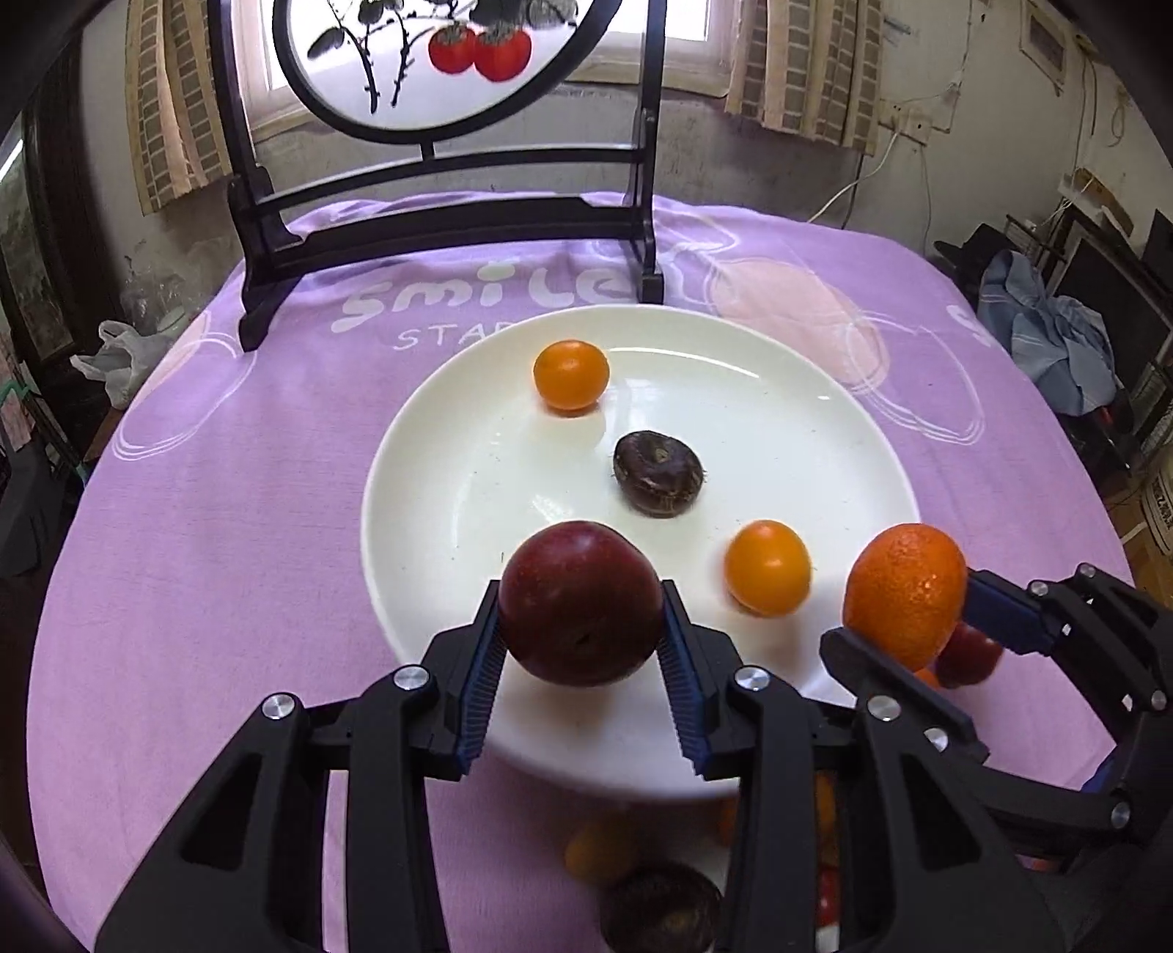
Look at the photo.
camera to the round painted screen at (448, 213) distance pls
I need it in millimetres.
316 mm.
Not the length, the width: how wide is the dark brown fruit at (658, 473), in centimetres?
roughly 4.1 cm
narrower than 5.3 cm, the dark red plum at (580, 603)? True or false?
True
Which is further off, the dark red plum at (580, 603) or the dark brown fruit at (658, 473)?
The dark brown fruit is deeper.
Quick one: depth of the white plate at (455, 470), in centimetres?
Approximately 21.4 cm.
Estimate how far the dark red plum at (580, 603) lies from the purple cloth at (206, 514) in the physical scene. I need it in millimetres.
Estimated: 240 mm.
